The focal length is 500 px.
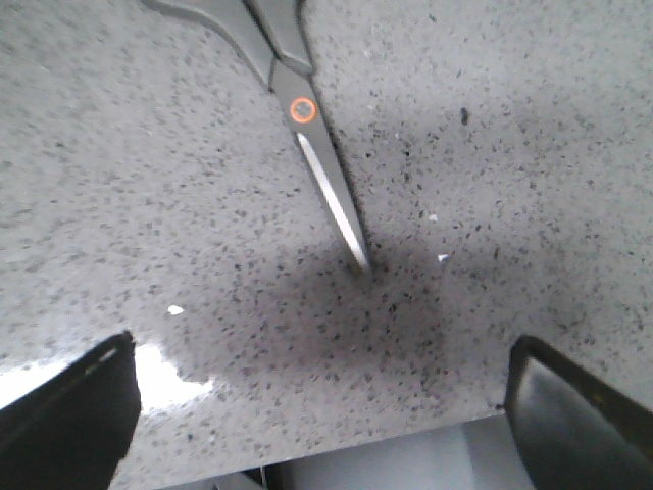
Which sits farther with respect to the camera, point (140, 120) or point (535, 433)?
point (140, 120)

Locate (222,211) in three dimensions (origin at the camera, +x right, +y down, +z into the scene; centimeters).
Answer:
(-4.5, -0.9, 21.0)

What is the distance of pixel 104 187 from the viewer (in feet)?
0.672

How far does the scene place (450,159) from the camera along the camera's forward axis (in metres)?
0.223

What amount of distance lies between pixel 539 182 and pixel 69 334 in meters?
0.208

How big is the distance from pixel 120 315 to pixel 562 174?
20.0 cm

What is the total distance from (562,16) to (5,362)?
282 millimetres

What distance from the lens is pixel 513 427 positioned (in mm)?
115

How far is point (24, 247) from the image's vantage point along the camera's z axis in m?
0.200

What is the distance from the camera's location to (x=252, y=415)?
0.204m

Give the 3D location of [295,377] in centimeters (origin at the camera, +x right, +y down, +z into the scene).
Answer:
(-1.4, 5.9, 20.7)

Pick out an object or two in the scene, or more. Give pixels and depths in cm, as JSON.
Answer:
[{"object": "scissors", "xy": [307, 134], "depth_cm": 20.8}]

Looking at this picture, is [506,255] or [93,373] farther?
[506,255]

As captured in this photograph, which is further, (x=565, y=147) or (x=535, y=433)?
(x=565, y=147)

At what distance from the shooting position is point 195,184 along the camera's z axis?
8.23 inches

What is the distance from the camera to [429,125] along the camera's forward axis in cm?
22.3

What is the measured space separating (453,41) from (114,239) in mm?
171

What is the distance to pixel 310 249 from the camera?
213 mm
